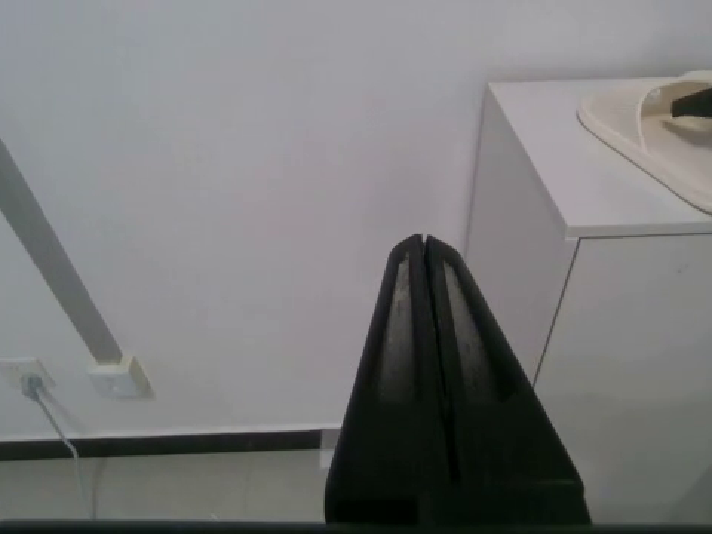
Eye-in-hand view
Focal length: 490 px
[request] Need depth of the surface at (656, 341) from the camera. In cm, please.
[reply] 38.8 cm
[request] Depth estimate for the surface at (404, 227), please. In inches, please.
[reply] 26.4 in
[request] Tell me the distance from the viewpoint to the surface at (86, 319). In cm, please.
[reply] 77.4 cm
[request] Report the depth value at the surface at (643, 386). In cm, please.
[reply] 43.2 cm
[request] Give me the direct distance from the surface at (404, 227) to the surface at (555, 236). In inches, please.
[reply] 13.4 in
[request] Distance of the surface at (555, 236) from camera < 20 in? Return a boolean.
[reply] true
